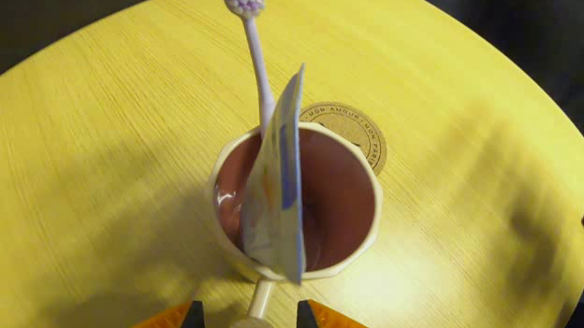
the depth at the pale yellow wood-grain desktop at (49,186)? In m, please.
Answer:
roughly 0.195 m
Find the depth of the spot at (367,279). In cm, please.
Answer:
roughly 20.9 cm
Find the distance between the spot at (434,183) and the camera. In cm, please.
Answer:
roughly 26.4 cm
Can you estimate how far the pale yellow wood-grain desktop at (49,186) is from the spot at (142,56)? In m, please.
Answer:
roughly 0.185 m
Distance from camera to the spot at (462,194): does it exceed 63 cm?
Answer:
no
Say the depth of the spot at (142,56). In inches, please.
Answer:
roughly 11.0 in
